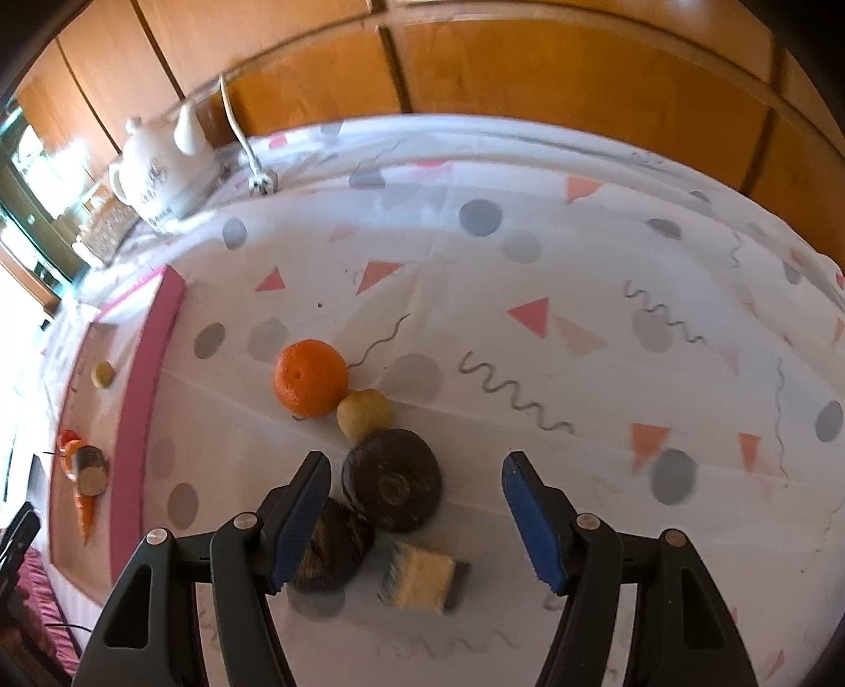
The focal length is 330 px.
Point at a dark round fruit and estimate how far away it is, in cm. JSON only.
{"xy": [392, 479], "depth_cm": 12.5}
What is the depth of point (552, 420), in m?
0.148
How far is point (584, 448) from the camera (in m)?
0.138
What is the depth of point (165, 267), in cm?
22.5
